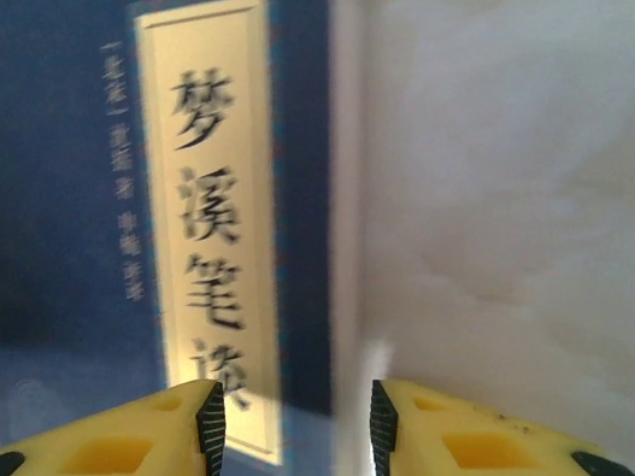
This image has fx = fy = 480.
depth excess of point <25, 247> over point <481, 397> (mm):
44
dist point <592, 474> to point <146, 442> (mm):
60
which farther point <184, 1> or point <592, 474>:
point <184, 1>
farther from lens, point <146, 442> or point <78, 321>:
point <78, 321>
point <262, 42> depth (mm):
91
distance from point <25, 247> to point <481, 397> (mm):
127
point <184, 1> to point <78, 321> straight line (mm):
90
